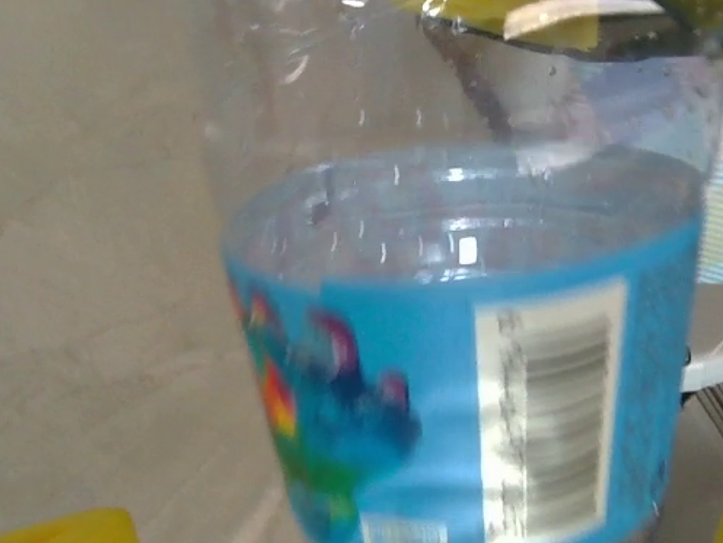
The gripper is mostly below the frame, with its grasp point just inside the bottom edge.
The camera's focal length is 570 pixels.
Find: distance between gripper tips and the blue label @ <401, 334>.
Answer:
~4.5 centimeters
